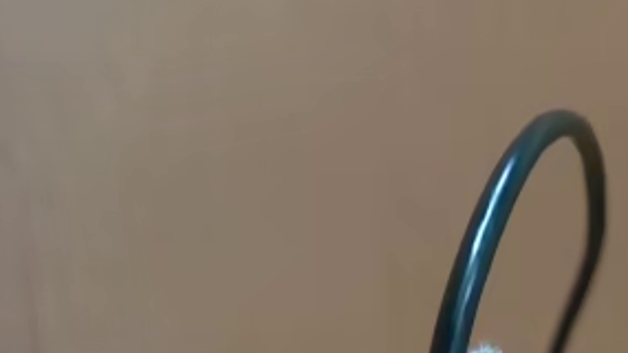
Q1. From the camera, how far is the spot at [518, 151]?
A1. 10.9cm.

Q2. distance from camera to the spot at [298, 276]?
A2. Looks like 49.9cm.

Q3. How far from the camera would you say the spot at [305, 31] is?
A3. Approximately 43.9cm.

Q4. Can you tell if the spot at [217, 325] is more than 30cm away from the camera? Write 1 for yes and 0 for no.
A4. 1

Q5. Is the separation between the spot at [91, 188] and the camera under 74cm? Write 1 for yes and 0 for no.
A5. 1

